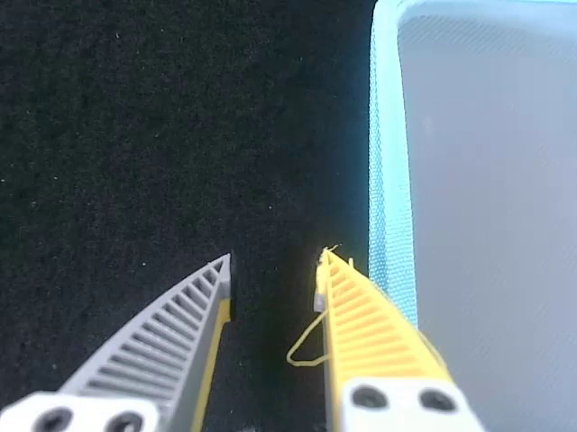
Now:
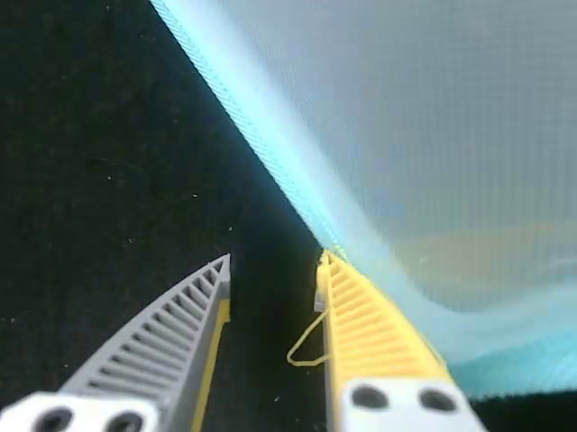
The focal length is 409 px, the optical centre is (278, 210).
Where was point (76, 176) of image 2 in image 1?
[239, 195]
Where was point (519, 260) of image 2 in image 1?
out of view
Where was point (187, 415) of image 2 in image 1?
on the gripper
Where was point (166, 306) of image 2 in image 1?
on the gripper
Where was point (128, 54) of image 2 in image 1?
[308, 98]
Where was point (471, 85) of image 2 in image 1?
out of view
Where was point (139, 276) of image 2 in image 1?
[276, 304]
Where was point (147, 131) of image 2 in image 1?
[310, 172]
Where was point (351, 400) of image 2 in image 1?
on the gripper
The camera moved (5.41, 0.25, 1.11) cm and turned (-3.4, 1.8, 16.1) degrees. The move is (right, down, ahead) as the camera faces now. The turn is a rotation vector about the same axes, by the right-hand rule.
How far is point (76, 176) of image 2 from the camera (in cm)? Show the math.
In image 1: (239, 195)
Lens distortion: small
Without the rotation = (239, 195) rotated by (3.4, -1.8, -16.1) degrees = (220, 184)
Shift in x = 220 - 76 = 144 px
Pixels from centre = 220 - 278 = -58 px
Depth = (focal length * move right - pixels from centre * move ahead) / shift = (409 * 5.41 - (-58) * 1.11) / 144 = (2212.69 - (-64.38)) / 144 = 2277.07 / 144 = 15.8 cm
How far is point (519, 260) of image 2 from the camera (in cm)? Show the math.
In image 1: out of view, so can't triangulate
Depth: about 14.6 cm
